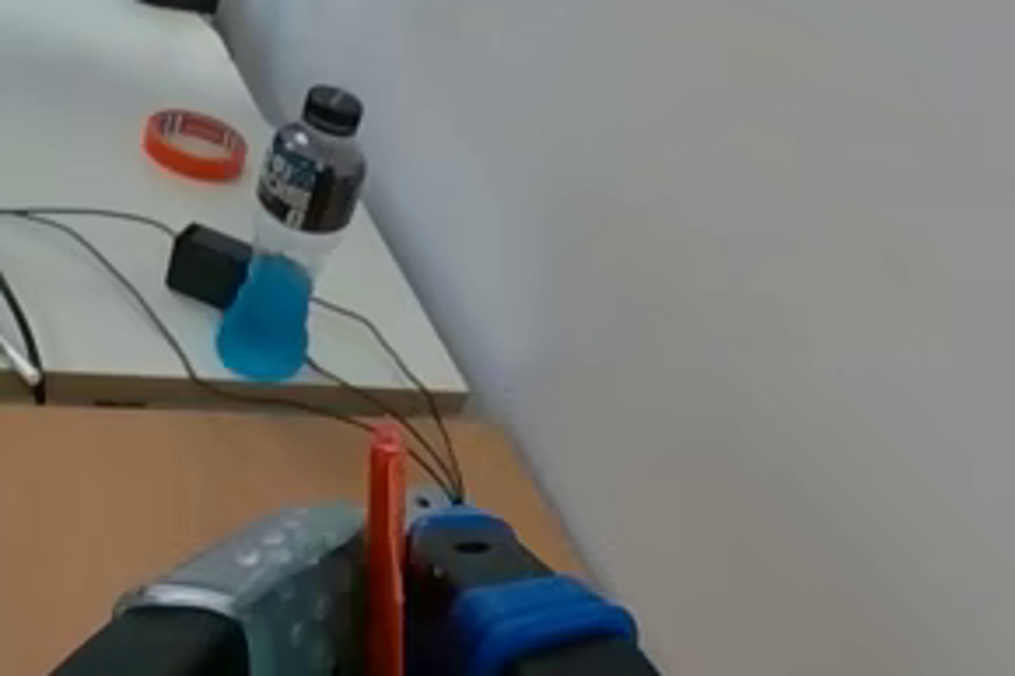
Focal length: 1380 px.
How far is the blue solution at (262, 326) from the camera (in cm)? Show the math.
Actual size ≈ 9.5 cm
Edge pixels: (259, 380), (268, 254)
Apparent size = √((268 - 259)² + (380 - 254)²) = 126 px
Distance from the camera = focal length · actual size / apparent size = 1380 · 9.5 / 126 = 104.0 cm
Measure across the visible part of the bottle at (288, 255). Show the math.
Actual size ≈ 22.6 cm
Edge pixels: (253, 375), (338, 90)
Apparent size = √((338 - 253)² + (375 - 90)²) = 297 px
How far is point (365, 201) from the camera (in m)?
1.33
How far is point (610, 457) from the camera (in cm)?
100.2
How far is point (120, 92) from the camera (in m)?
1.28
